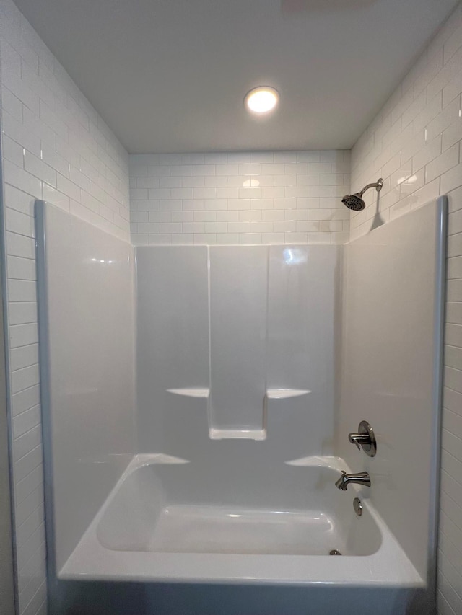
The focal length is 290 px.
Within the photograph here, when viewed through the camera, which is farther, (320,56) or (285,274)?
(285,274)

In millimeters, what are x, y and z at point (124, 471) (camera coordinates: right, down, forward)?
(-611, 940, 1640)

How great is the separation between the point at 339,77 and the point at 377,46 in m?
0.17

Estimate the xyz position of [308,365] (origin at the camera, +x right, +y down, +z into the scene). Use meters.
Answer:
(0.49, 0.37, 1.82)

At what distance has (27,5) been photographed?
0.88 metres

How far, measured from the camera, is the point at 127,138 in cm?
165

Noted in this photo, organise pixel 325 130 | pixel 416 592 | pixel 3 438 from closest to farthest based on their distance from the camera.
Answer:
1. pixel 3 438
2. pixel 416 592
3. pixel 325 130

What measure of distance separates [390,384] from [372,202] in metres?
0.94

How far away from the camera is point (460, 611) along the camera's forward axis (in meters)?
0.88

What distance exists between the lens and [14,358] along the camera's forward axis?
0.86 metres

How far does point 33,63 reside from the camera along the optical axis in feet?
3.15

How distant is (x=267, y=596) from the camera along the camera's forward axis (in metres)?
1.01

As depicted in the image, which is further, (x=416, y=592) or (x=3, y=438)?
(x=416, y=592)

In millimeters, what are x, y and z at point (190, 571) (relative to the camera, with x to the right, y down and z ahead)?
(-149, 962, 1041)

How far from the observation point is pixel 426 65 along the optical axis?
104 centimetres

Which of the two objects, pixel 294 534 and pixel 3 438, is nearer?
pixel 3 438

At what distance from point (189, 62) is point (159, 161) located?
810mm

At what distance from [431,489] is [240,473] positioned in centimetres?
112

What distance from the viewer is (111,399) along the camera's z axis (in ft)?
4.83

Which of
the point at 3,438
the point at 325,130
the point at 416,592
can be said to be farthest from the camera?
the point at 325,130

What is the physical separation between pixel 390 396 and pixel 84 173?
5.48 ft

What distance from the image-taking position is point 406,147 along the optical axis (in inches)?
47.0

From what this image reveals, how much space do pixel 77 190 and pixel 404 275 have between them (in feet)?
4.61
